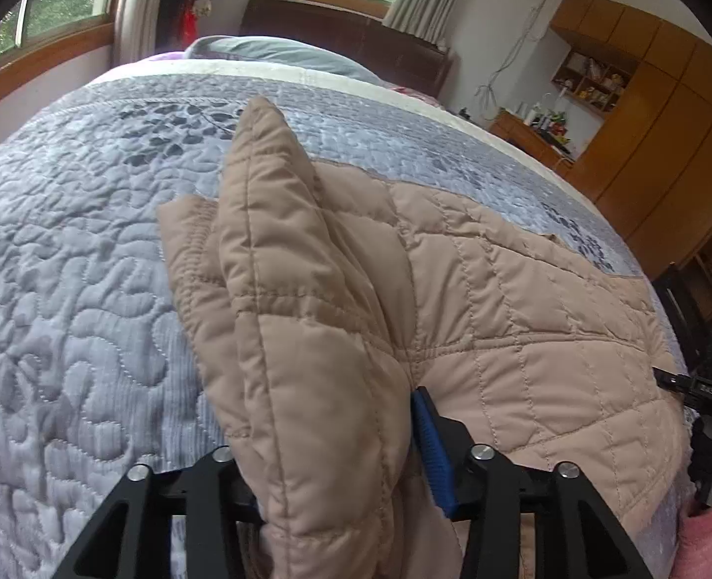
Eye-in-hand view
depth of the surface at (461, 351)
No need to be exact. 12 centimeters
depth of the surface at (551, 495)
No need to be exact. 5 centimeters
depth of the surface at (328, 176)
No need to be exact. 14 centimeters
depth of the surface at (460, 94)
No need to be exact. 234 centimeters
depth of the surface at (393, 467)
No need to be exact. 8 centimeters
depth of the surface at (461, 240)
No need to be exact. 15 centimeters
